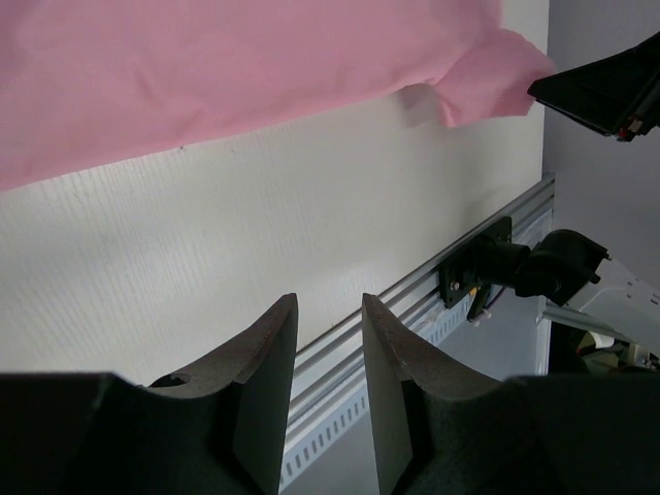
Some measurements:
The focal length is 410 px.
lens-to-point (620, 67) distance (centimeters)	33.4
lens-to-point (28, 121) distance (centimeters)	20.5
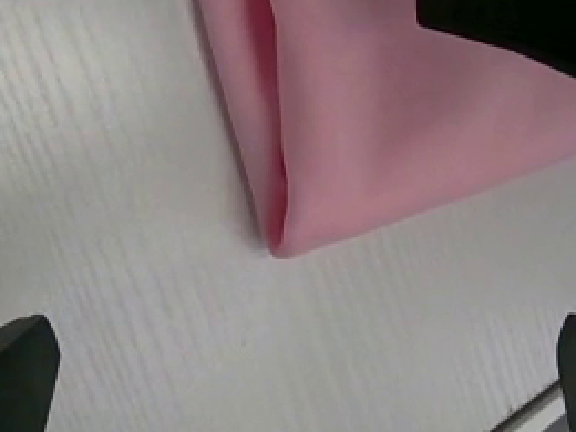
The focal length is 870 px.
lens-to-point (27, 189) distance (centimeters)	21.0
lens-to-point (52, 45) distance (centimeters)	21.0
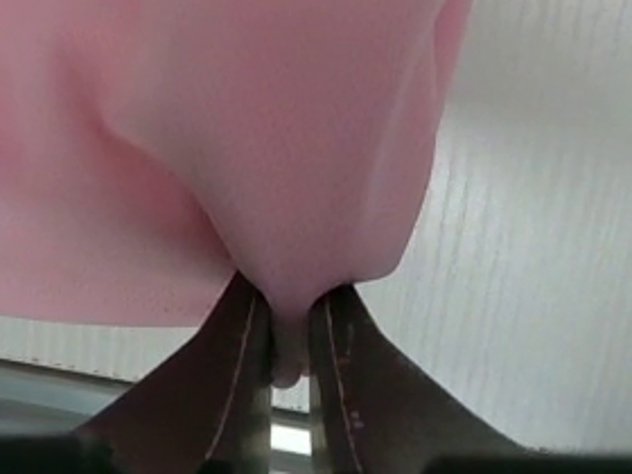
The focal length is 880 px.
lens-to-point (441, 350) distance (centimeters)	25.3
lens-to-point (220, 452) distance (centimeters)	7.4
